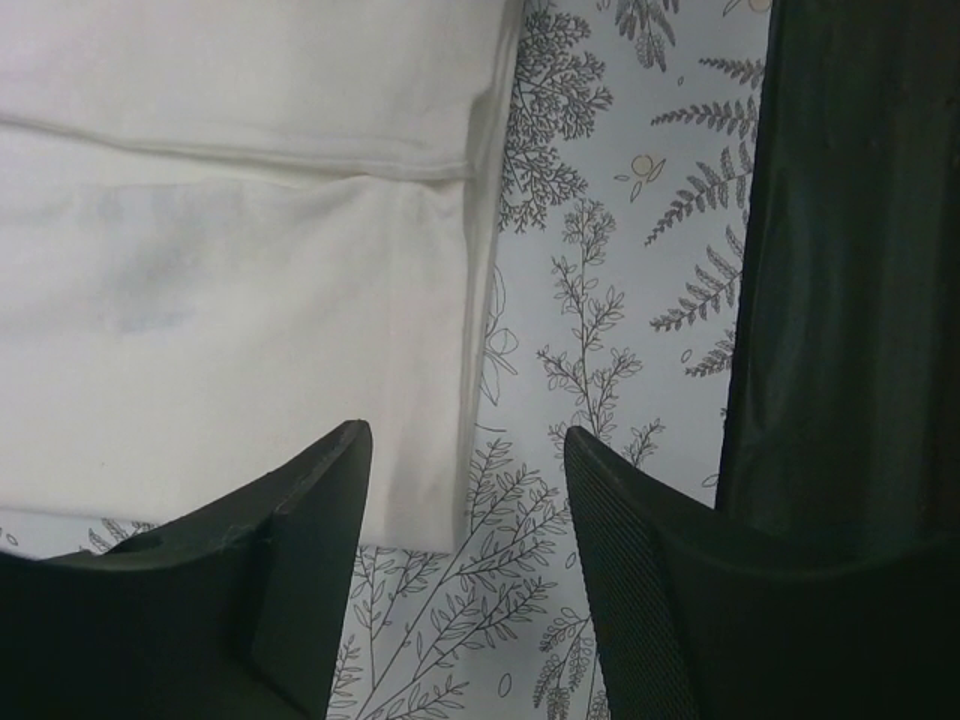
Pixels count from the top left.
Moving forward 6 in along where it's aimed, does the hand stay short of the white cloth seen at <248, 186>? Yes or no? no
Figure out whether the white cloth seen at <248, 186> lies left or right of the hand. left
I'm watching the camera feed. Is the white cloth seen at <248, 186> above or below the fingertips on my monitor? above
